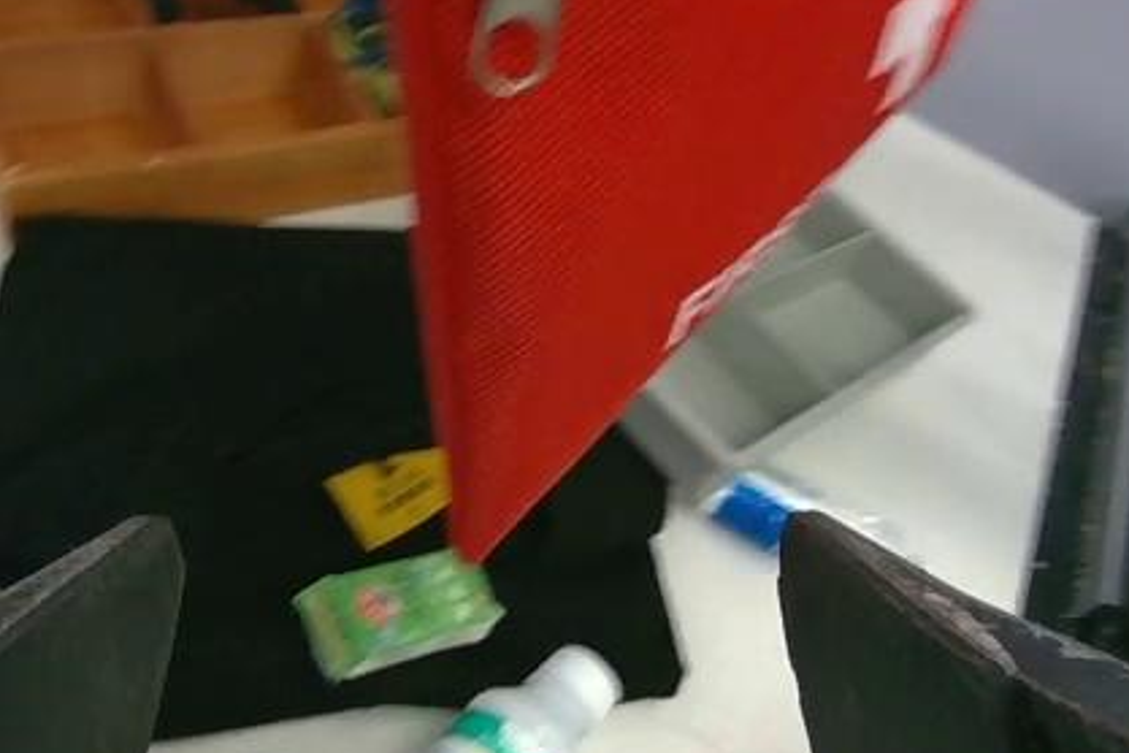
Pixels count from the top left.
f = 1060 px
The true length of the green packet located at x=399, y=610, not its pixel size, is 70 millimetres.
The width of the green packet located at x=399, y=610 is 34 millimetres.
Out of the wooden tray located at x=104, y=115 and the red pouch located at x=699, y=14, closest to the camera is the red pouch.
